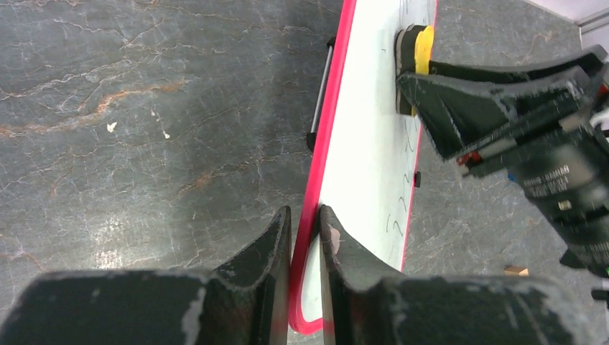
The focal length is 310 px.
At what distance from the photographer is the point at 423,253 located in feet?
1.466

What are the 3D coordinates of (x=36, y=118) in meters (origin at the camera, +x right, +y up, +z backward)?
(-0.235, 0.048, -0.266)

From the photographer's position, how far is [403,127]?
1.012 feet

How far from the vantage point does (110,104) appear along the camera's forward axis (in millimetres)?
290

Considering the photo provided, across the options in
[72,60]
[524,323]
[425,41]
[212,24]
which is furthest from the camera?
[212,24]

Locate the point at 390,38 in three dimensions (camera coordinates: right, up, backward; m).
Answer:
(0.060, 0.100, -0.228)

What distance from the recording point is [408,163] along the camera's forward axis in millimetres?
361

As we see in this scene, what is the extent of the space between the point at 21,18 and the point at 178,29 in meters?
0.125

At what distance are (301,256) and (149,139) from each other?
239 mm

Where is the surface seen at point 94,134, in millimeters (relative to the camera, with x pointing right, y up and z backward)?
(-198, 36, -283)

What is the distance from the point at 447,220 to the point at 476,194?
8.1 centimetres

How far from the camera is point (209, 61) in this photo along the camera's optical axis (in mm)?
333

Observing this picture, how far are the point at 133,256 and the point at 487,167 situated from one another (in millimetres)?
311

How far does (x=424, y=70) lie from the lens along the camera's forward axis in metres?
0.257

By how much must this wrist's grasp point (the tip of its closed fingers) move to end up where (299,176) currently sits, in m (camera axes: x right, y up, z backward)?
(-0.010, 0.015, -0.220)

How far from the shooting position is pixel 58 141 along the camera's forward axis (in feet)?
0.889

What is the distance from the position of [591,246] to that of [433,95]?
5.79 inches

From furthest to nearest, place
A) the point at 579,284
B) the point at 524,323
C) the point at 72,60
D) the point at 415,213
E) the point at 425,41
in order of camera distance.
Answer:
the point at 579,284
the point at 415,213
the point at 72,60
the point at 425,41
the point at 524,323

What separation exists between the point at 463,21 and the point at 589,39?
1.467 ft

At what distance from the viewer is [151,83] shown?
307 mm

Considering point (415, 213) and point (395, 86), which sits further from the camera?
point (415, 213)

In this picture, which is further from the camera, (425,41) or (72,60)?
(72,60)

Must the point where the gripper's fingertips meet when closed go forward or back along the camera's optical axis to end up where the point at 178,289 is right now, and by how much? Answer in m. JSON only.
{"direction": "back", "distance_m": 0.116}

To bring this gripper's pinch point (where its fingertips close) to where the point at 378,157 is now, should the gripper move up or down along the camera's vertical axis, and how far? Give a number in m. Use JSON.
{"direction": "up", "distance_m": 0.030}

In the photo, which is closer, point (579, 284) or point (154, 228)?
point (154, 228)

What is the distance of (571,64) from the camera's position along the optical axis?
0.200m

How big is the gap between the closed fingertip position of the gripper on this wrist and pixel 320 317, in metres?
0.056
